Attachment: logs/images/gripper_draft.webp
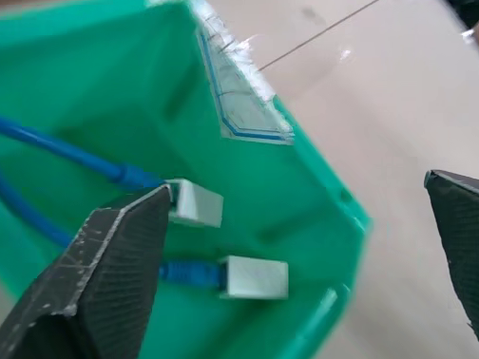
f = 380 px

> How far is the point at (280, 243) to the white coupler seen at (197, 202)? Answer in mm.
about 50 mm
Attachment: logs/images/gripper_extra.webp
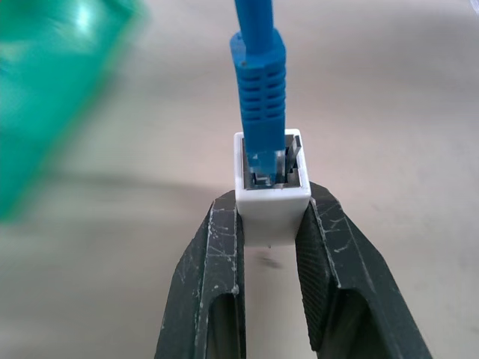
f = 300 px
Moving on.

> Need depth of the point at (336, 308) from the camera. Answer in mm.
about 60 mm
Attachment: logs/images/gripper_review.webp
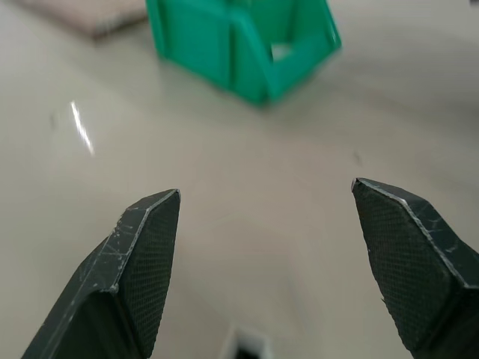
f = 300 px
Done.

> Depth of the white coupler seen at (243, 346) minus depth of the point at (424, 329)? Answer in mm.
about 47 mm
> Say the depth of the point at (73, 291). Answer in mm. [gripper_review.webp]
about 57 mm
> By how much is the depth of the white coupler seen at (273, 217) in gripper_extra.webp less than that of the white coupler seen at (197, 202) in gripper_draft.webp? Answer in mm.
114 mm
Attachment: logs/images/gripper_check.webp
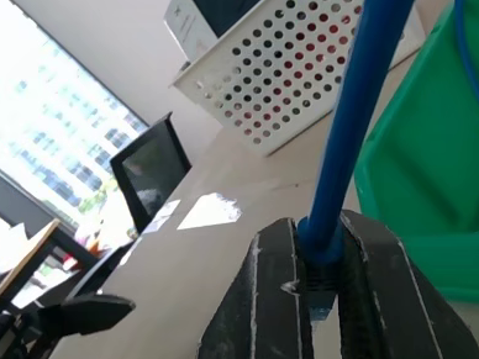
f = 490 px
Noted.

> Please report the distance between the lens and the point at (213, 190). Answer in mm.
about 620 mm
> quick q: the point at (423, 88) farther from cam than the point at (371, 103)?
yes
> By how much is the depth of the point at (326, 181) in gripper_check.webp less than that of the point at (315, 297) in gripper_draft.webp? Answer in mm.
110 mm
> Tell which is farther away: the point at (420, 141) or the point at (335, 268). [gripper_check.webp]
the point at (420, 141)
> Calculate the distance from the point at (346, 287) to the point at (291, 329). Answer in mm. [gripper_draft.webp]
about 35 mm
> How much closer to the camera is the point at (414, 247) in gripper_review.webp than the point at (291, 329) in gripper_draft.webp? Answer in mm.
103 mm
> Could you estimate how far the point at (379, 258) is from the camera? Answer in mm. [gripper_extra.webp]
about 62 mm
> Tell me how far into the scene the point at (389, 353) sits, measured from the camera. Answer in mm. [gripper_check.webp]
about 59 mm
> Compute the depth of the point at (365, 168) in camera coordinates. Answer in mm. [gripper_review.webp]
about 205 mm
